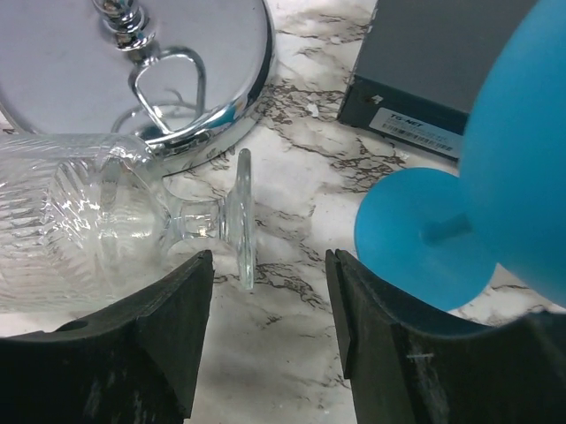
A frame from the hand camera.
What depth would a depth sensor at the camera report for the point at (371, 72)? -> 14.8 cm.
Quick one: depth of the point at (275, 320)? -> 16.5 cm.
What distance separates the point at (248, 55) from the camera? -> 17.2 cm.
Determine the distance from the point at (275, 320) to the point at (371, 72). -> 12.0 cm.
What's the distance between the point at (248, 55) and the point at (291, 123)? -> 4.0 cm.
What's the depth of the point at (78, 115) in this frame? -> 16.2 cm.
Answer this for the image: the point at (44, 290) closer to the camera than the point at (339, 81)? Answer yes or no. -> Yes.
